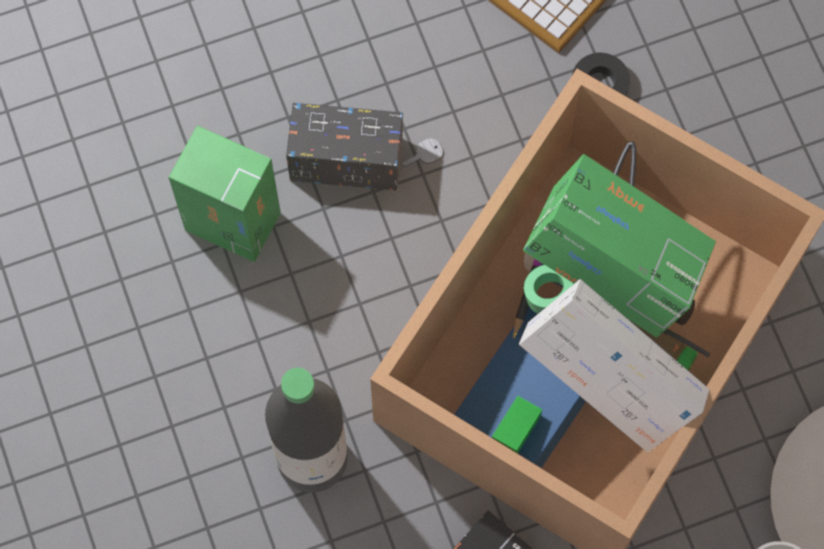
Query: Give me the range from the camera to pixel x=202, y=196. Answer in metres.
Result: roughly 2.10 m
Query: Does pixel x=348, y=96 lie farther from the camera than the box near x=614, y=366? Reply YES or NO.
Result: YES
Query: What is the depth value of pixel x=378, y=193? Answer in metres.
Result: roughly 2.26 m
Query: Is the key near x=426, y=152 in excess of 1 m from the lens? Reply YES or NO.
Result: YES
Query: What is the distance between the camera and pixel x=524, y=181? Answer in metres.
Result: roughly 2.13 m
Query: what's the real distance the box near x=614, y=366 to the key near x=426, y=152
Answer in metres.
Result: roughly 0.41 m
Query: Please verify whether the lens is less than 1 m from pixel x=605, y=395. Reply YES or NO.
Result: NO
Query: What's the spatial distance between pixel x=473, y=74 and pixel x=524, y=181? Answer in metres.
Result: roughly 0.22 m
